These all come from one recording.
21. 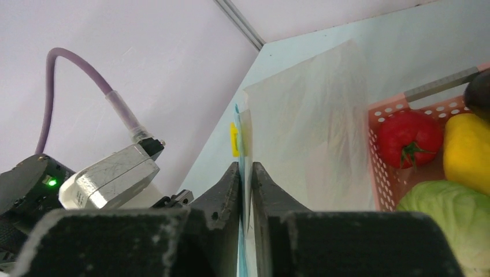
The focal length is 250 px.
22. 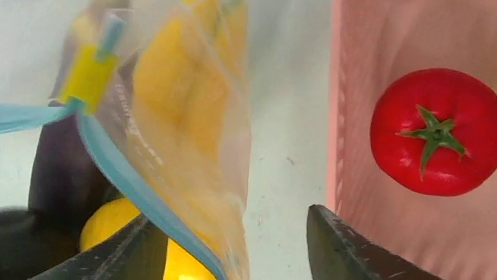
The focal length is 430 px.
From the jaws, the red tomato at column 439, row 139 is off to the right as seen in the photo.
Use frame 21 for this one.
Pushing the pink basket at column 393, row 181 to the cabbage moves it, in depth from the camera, closer
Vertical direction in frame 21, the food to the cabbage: down.
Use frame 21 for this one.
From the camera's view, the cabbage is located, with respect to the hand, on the right.
